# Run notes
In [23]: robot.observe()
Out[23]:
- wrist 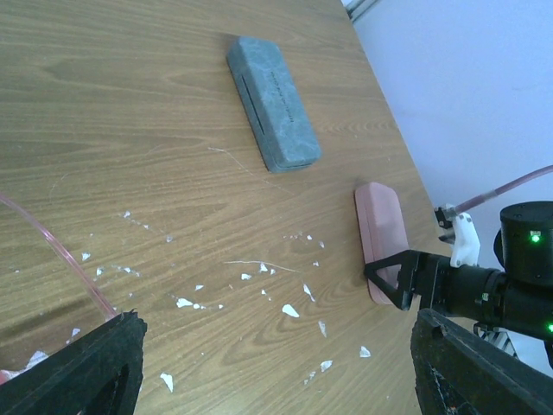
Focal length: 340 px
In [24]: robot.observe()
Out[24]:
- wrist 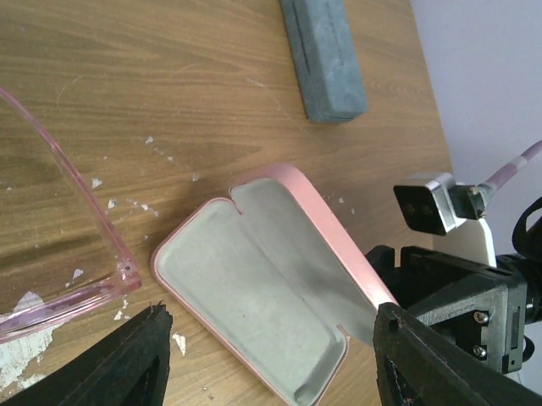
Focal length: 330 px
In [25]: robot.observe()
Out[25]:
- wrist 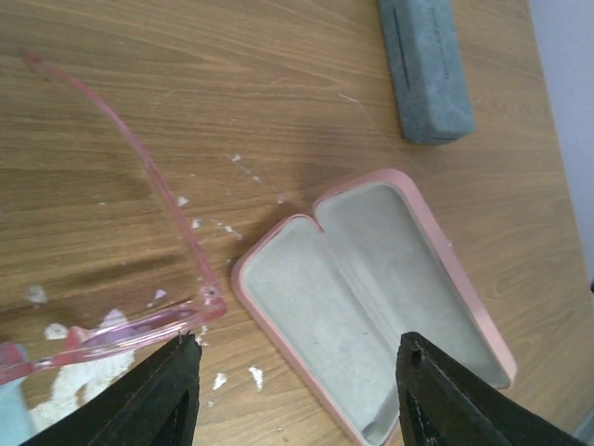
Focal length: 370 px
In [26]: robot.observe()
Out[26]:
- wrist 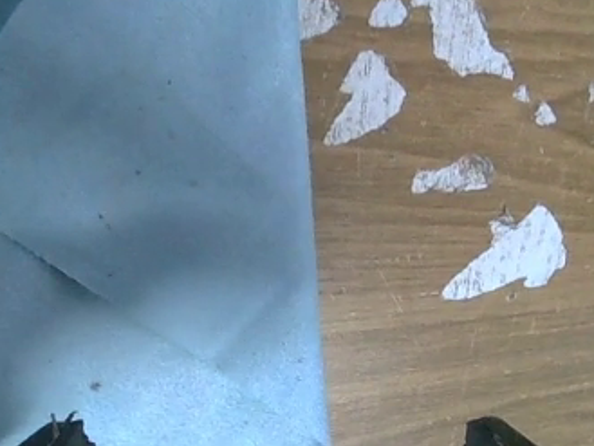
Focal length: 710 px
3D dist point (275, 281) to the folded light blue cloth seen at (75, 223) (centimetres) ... 3.6
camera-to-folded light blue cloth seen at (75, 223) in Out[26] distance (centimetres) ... 10.2
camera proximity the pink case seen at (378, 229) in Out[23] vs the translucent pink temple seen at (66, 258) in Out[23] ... translucent pink temple
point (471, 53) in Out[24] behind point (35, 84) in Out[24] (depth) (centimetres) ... 41.0
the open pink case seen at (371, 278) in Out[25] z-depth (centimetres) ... 26.3
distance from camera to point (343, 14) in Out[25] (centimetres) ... 30.5
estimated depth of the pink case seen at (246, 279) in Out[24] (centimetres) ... 24.4
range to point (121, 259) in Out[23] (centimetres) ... 26.1
